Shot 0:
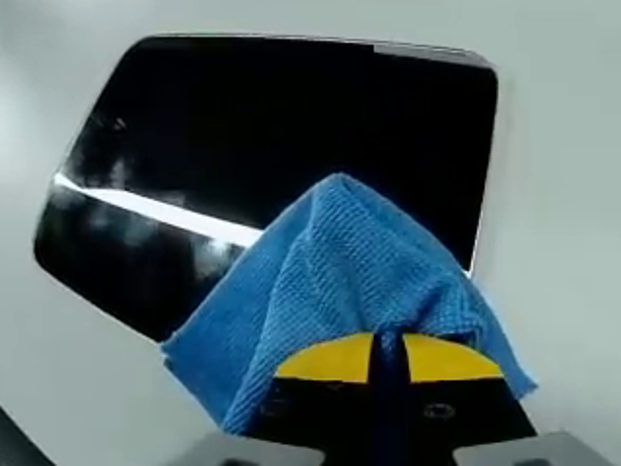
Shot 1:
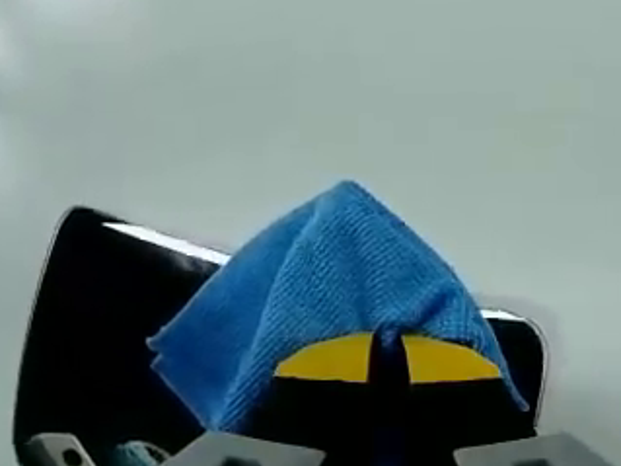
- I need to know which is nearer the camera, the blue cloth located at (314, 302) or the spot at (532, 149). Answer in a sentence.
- The blue cloth located at (314, 302) is in front.
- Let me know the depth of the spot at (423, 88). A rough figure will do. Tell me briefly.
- Estimated at 164 mm.
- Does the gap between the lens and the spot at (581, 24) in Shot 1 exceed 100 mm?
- yes
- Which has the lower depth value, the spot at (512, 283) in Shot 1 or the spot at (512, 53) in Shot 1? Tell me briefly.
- Should be the spot at (512, 283) in Shot 1.
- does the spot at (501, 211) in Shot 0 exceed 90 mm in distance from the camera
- yes
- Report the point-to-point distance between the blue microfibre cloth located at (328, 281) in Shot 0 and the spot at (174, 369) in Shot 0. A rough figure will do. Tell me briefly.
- approx 72 mm
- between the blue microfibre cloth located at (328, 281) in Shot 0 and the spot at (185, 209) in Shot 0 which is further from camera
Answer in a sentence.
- The spot at (185, 209) in Shot 0 lies farther out.
